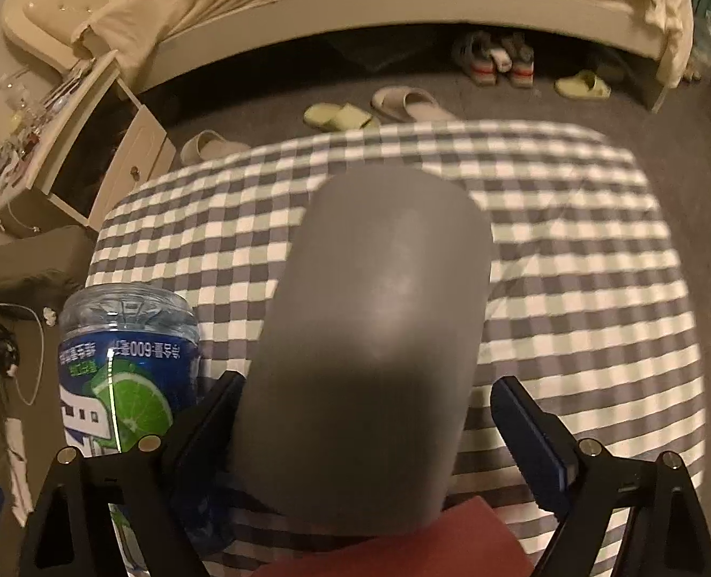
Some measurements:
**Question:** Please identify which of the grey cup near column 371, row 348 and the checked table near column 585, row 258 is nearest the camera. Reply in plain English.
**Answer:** Between the grey cup near column 371, row 348 and the checked table near column 585, row 258, the one closer to the camera is the grey cup.

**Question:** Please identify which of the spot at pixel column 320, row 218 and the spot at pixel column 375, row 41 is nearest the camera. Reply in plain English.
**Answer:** Between the spot at pixel column 320, row 218 and the spot at pixel column 375, row 41, the one closer to the camera is the spot at pixel column 320, row 218.

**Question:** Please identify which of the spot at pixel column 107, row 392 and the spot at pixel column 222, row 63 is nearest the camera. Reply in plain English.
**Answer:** Between the spot at pixel column 107, row 392 and the spot at pixel column 222, row 63, the one closer to the camera is the spot at pixel column 107, row 392.

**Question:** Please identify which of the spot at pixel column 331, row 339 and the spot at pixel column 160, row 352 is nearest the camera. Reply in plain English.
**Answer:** Between the spot at pixel column 331, row 339 and the spot at pixel column 160, row 352, the one closer to the camera is the spot at pixel column 331, row 339.

